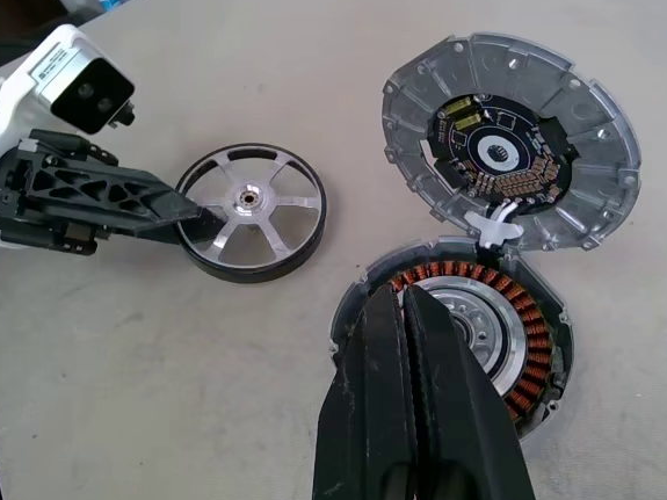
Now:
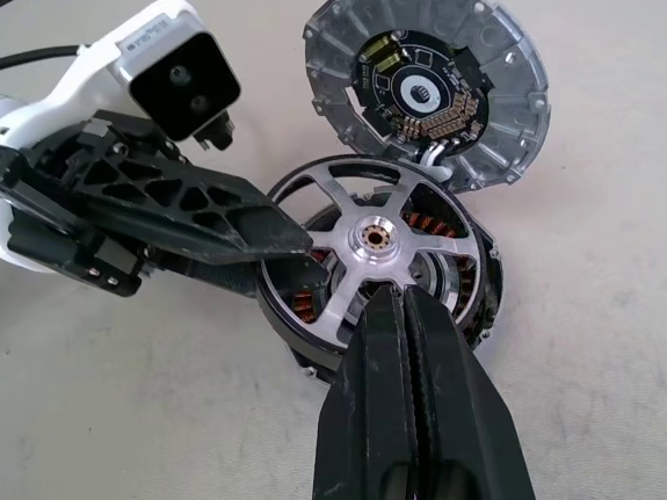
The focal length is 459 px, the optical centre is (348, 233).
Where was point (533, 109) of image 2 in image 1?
[621, 184]
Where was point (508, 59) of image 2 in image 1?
[600, 134]
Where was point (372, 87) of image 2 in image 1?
[448, 141]
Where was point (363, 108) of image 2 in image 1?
[435, 159]
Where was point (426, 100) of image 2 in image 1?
[503, 159]
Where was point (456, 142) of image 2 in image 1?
[531, 202]
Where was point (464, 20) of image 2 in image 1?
[556, 92]
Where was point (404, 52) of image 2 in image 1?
[486, 113]
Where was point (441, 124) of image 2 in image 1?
[517, 184]
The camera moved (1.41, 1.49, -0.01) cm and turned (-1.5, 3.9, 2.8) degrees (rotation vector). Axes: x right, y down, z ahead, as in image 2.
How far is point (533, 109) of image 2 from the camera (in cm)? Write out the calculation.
Match in image 1: (621, 184)
Lens distortion: small
Without the rotation = (621, 184) rotated by (1.5, -3.9, -2.8) degrees = (578, 162)
Disparity in y = 162 − 109 = 53 px
Pixels from centre = 162 − 233 = -71 px
Depth = (focal length × move down − pixels from centre × move ahead) / disparity = (459 × 1.49 − (-71) × (-0.01)) / 53 = (683.91 − 0.71) / 53 = 683.2 / 53 = 12.9 cm
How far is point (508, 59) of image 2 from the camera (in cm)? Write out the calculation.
Match in image 1: (600, 134)
Lens distortion: small
Without the rotation = (600, 134) rotated by (1.5, -3.9, -2.8) degrees = (557, 114)
Disparity in y = 114 − 59 = 55 px
Pixels from centre = 114 − 233 = -119 px
Depth = (focal length × move down − pixels from centre × move ahead) / disparity = (459 × 1.49 − (-119) × (-0.01)) / 55 = (683.91 − 1.19) / 55 = 682.72 / 55 = 12.4 cm
